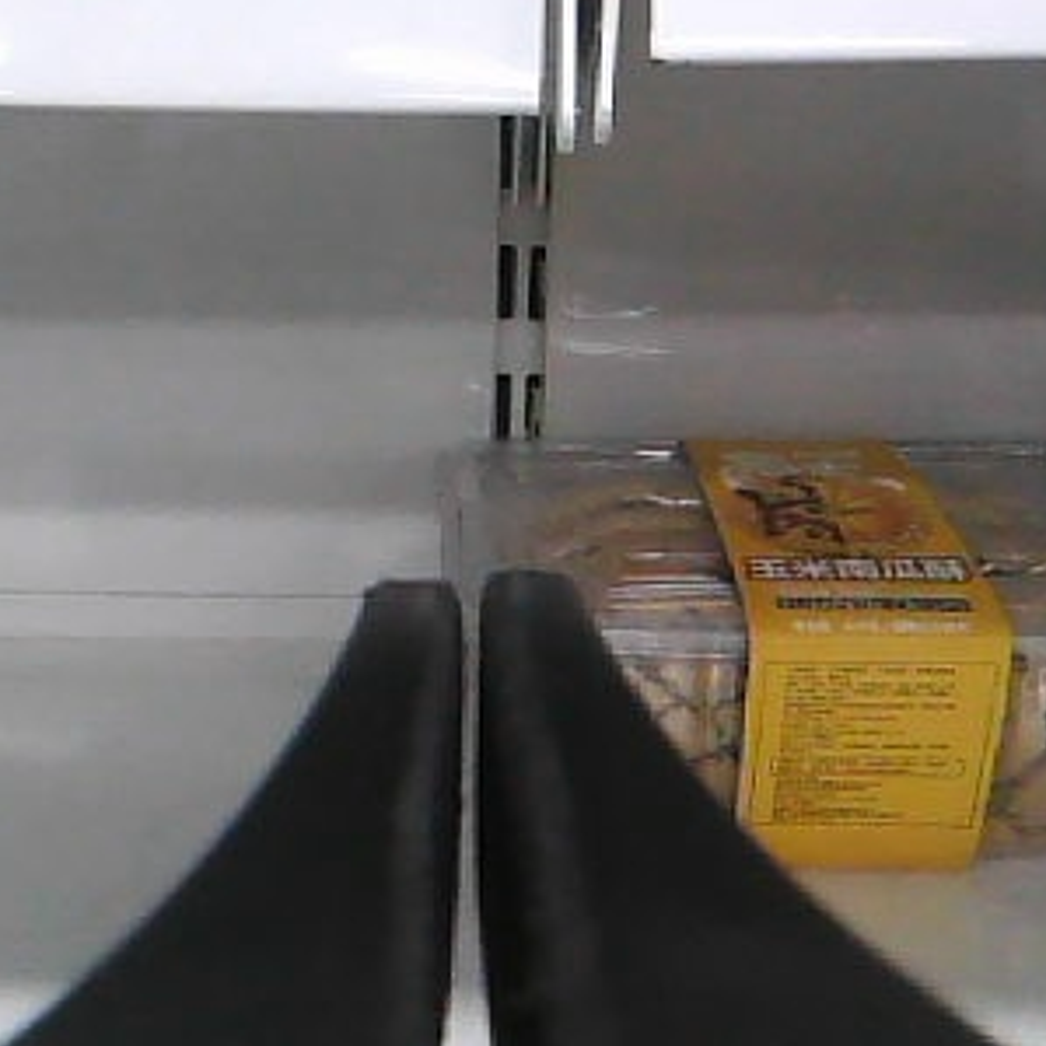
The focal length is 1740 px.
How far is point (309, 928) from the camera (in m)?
0.075
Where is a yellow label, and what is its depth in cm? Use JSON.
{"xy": [876, 624], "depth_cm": 47.9}
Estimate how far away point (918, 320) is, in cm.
62.2
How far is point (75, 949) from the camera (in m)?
0.491
